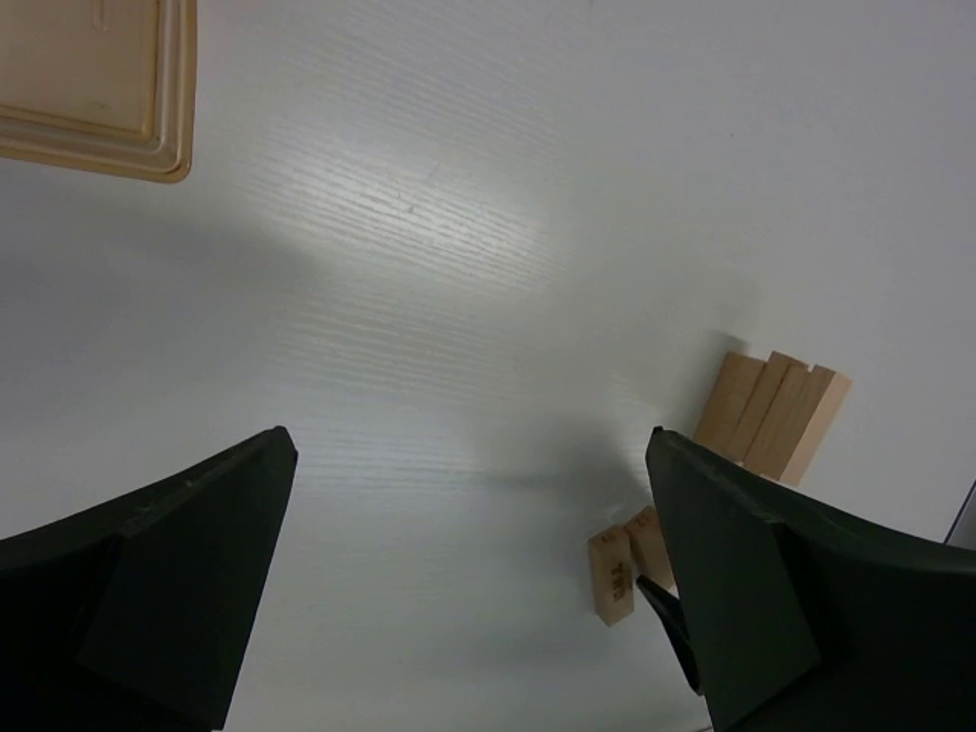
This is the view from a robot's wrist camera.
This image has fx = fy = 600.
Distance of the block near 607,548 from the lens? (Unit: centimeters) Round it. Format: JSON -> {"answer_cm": 40}
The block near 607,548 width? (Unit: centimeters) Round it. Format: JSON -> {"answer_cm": 3}
